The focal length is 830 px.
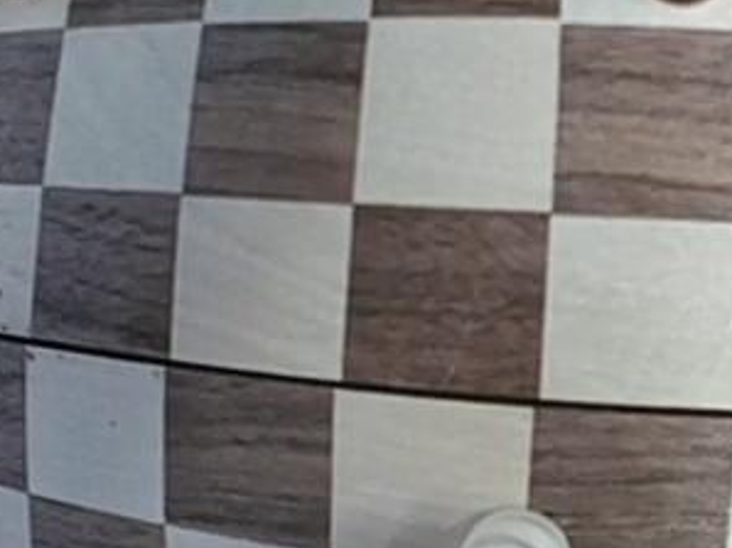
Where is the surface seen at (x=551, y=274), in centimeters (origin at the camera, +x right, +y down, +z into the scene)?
(2.7, 0.0, 11.9)

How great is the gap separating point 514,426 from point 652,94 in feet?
0.175

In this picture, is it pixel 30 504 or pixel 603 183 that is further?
pixel 30 504

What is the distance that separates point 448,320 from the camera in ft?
0.404

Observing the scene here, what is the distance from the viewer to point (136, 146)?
0.140m

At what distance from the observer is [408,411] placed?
125 millimetres

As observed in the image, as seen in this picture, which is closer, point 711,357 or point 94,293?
point 711,357

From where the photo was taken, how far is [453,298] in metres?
0.123

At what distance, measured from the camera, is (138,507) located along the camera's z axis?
139 millimetres

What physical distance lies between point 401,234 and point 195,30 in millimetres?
52

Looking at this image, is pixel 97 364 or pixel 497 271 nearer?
pixel 497 271

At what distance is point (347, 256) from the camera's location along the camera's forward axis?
0.128m

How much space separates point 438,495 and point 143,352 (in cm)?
5.5

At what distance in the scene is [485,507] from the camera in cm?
12.2

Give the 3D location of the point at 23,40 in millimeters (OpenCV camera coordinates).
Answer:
(-68, -44, 149)

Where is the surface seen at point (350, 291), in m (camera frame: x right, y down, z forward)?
(-0.002, 0.003, 0.128)

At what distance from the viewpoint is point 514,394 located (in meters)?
0.120

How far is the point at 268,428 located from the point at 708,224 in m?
0.075

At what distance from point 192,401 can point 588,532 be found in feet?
0.219

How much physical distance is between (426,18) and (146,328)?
2.73 inches

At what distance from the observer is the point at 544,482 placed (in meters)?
0.119
